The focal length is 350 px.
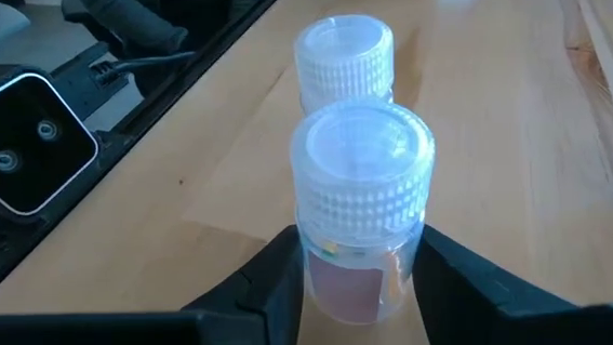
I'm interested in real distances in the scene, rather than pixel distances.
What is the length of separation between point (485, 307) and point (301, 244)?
46 millimetres

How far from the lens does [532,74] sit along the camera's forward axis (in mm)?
188

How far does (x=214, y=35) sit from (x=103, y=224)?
0.170 m

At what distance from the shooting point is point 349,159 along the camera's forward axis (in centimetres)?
7.5

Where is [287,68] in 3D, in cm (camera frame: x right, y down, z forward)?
(-1.2, -6.5, 22.1)

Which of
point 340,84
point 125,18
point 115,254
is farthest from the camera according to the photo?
point 125,18

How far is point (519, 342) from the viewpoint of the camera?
5.1 centimetres

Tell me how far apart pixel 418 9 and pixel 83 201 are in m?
0.249

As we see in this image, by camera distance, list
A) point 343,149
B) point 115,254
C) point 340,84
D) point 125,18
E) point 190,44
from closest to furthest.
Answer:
point 343,149
point 340,84
point 115,254
point 125,18
point 190,44

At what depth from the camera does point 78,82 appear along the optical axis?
0.165 m

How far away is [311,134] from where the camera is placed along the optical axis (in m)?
0.080

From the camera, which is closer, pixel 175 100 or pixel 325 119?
pixel 325 119

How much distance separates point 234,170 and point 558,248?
0.436 feet

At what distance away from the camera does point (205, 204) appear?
0.151 m

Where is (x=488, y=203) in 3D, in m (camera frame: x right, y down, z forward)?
(0.071, 0.012, 0.133)

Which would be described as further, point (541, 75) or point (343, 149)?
point (541, 75)

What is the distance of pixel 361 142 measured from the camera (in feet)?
0.255

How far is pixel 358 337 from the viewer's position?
10.6cm

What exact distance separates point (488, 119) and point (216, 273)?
0.465 ft

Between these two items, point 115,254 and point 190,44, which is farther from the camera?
point 190,44

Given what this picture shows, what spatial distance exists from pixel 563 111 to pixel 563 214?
0.067m

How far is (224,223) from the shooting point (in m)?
0.143

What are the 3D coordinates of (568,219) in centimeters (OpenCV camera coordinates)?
(9.8, 1.7, 12.4)
